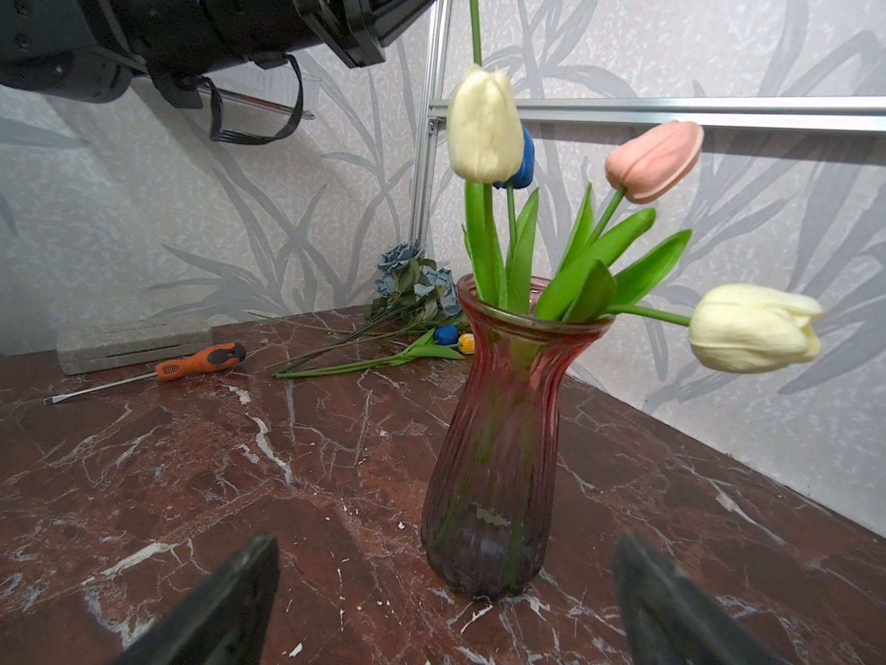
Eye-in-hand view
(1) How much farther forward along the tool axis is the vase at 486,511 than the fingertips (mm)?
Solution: around 115 mm
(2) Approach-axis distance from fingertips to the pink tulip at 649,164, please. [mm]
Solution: around 148 mm
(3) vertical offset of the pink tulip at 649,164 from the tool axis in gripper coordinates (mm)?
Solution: up: 74 mm
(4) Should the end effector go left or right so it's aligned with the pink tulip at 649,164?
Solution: right
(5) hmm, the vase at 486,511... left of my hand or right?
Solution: right
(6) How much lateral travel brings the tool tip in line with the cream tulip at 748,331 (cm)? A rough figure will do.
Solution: right: 13 cm
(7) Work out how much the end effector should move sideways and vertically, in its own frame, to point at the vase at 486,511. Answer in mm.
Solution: right: 33 mm; down: 128 mm
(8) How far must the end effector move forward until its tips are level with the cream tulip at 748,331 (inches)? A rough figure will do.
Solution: around 3 in
